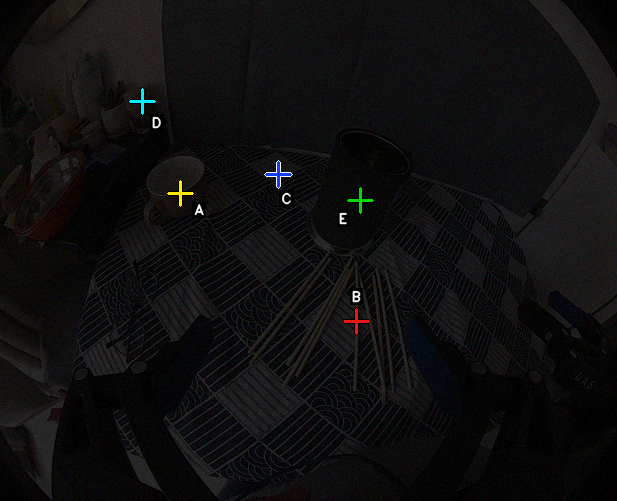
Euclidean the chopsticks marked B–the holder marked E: 16.2 centimetres
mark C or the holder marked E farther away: mark C
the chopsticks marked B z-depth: 31.2 centimetres
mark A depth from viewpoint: 29.9 centimetres
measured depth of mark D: 31.9 centimetres
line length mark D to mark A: 27.2 centimetres
